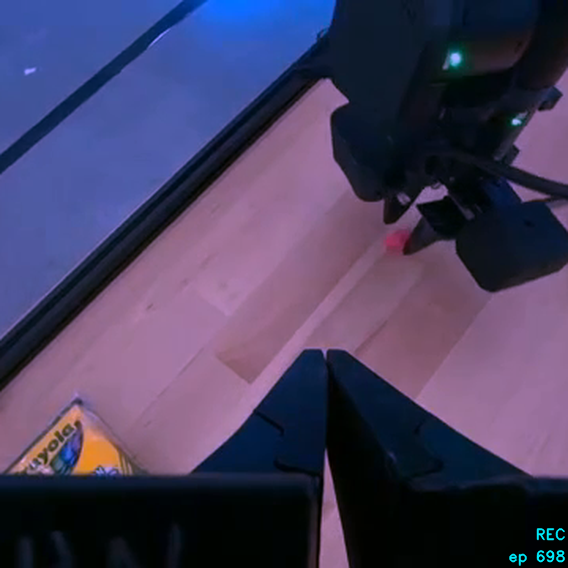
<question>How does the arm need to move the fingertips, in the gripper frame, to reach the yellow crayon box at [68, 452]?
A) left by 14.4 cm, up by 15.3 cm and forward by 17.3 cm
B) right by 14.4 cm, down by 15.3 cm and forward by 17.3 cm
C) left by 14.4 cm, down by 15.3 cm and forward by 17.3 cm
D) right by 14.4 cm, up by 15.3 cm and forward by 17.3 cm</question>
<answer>C</answer>
